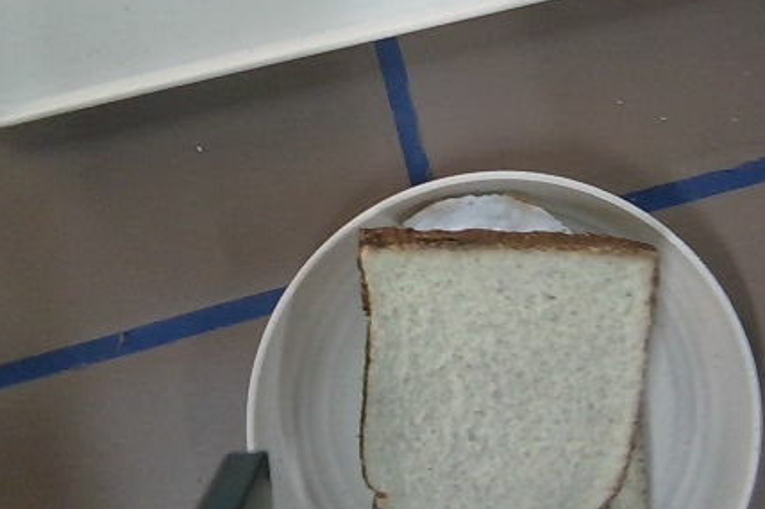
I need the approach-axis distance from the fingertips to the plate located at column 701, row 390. approx. 17.0 centimeters
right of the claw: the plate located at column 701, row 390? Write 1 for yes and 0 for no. 1
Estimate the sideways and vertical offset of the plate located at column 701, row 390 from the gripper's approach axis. 8.6 centimeters to the right, then 5.1 centimeters down
